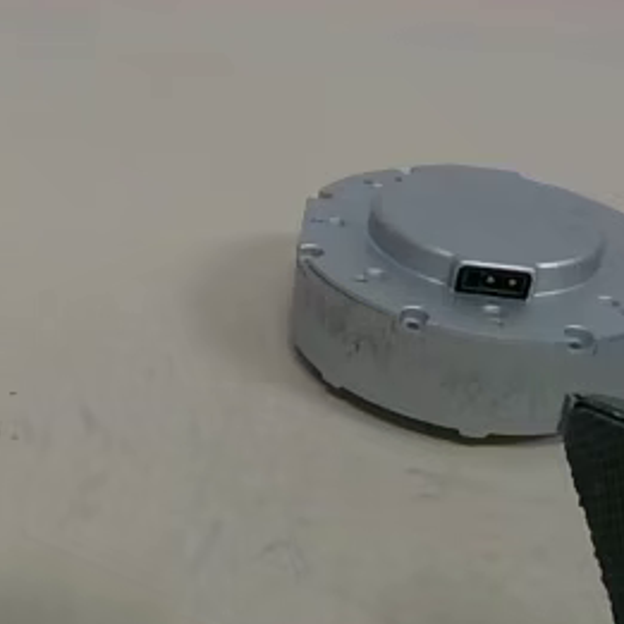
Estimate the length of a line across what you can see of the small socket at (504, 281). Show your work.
Physical span ≈ 1.5 cm
Endpoints: (456, 277), (532, 284)
Apparent span = sqrt((532 - 456)^2 + (284 - 277)^2) = 76 px
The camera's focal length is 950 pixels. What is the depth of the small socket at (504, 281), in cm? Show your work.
Distance from the camera = focal length * physical span / apparent span = 950 * 1.5 / 76 = 18.8 cm
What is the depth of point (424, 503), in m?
0.181
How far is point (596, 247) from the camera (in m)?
0.196
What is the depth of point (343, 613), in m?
0.158
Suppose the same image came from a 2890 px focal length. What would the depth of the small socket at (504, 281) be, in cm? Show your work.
Distance from the camera = focal length * physical span / apparent span = 2890 * 1.5 / 76 = 57.0 cm
